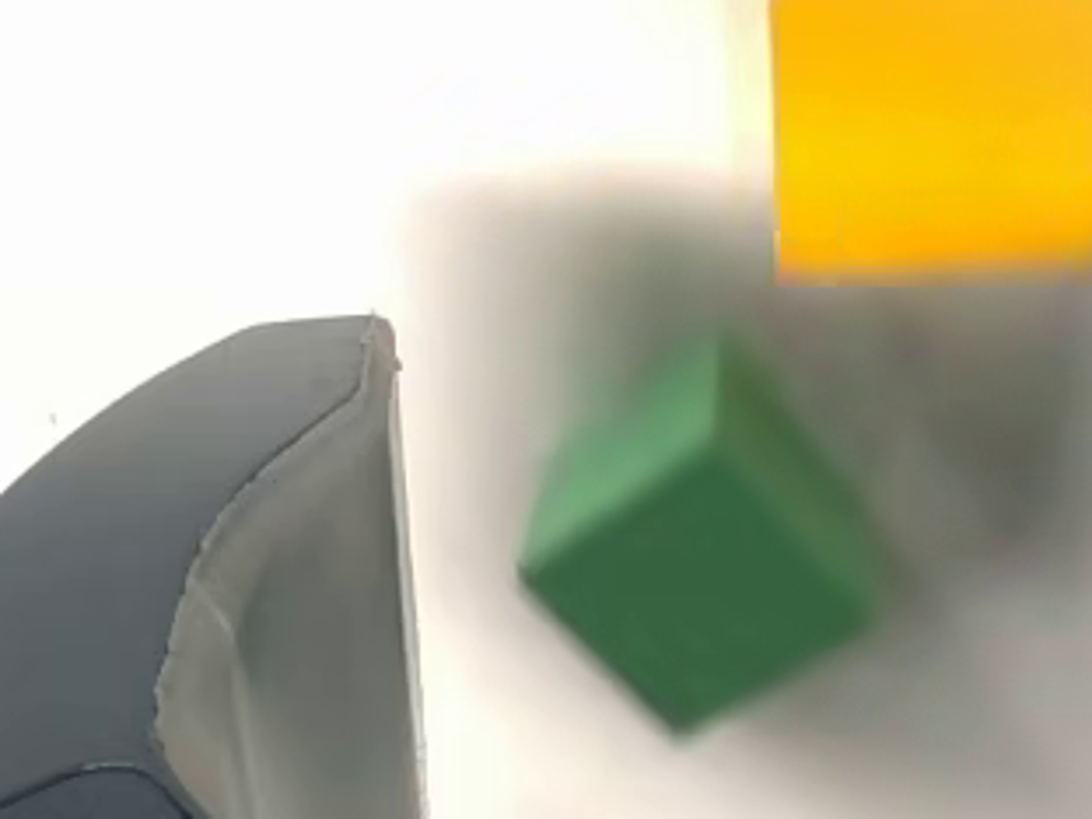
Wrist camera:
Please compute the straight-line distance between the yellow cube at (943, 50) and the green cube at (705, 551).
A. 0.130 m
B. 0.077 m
B. 0.077 m
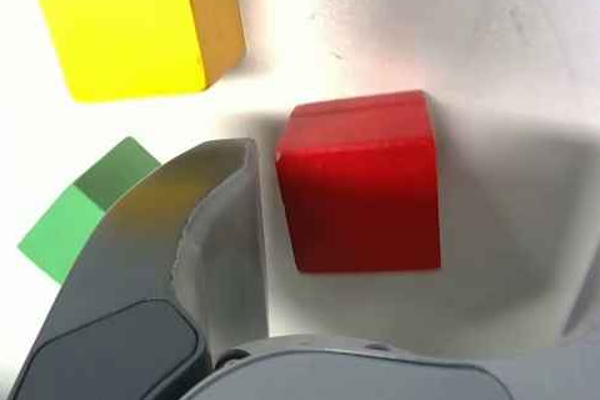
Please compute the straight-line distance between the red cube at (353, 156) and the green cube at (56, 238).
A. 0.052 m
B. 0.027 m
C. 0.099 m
C. 0.099 m
